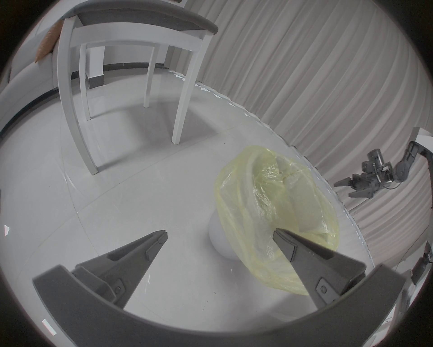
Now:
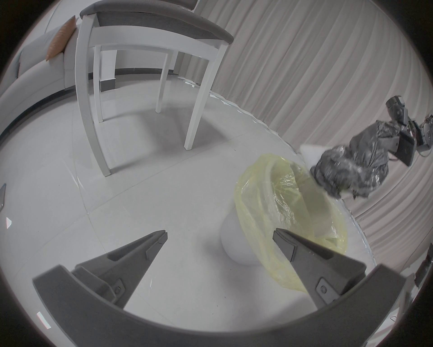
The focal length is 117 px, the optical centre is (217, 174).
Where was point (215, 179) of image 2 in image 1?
[203, 174]
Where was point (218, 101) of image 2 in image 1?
[210, 94]
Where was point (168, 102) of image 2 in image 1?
[158, 96]
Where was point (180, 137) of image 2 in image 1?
[169, 131]
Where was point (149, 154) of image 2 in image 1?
[136, 150]
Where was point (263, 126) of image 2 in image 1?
[255, 119]
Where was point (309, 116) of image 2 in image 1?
[302, 109]
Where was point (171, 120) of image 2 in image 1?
[160, 115]
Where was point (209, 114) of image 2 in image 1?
[198, 108]
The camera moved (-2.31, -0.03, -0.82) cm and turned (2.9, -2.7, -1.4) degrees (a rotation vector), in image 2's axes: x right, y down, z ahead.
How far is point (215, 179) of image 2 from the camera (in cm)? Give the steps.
In image 1: (203, 174)
Lens distortion: small
Without the rotation = (203, 174) rotated by (-2.9, 2.7, 1.4) degrees = (208, 180)
Parallax in x = 208 − 215 = -7 px, too small to triangulate
Depth by eye ≈ 45.8 cm
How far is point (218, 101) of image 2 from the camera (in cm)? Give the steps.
In image 1: (210, 94)
Lens distortion: too large to triangulate
Depth by eye ≈ 121.4 cm
